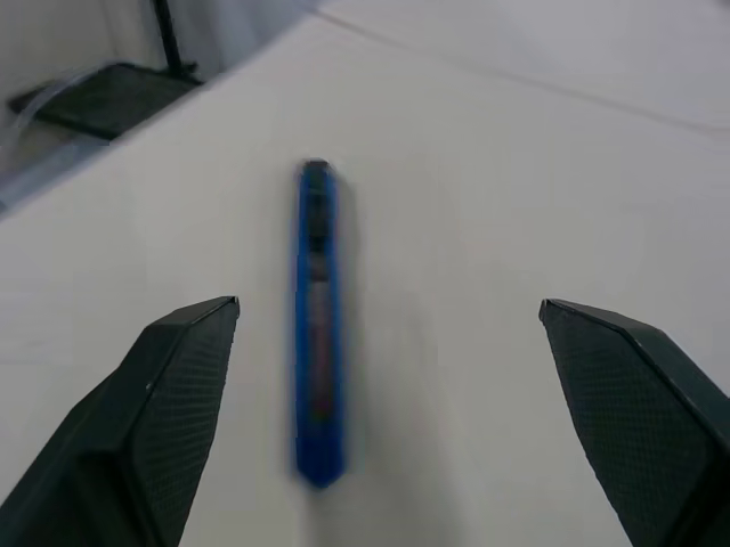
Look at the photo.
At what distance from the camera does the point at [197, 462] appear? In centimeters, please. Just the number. 7.7
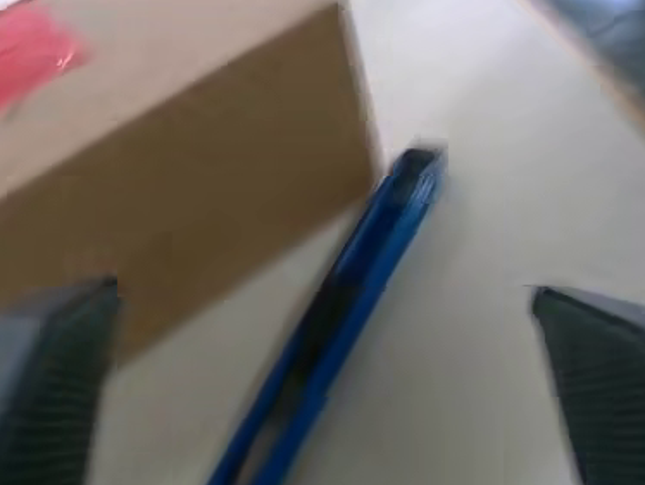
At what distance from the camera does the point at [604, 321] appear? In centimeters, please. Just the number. 8.5
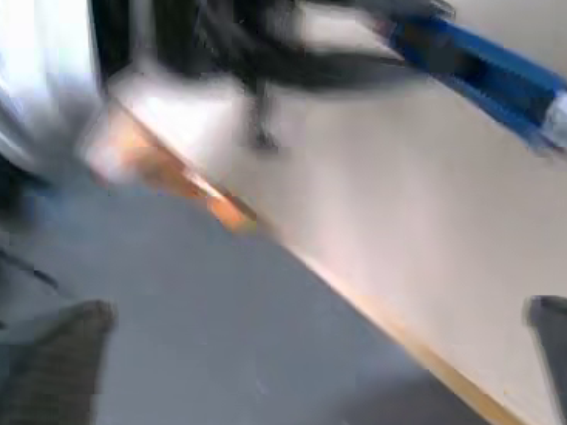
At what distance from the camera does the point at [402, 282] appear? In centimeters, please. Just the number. 24.2
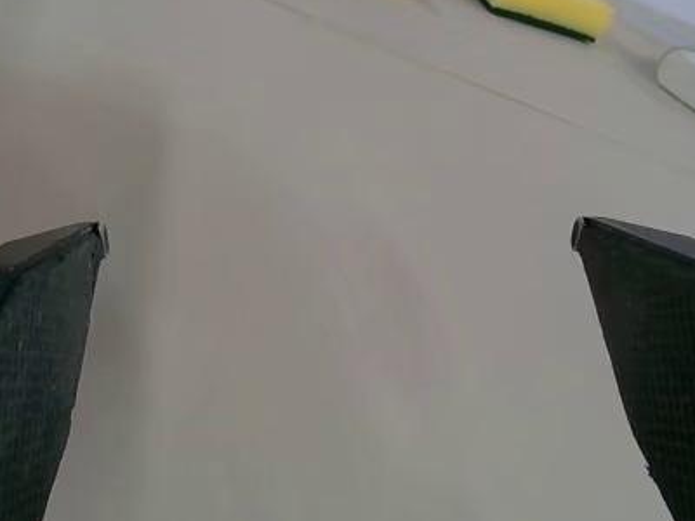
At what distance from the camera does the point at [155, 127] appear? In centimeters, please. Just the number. 25.6
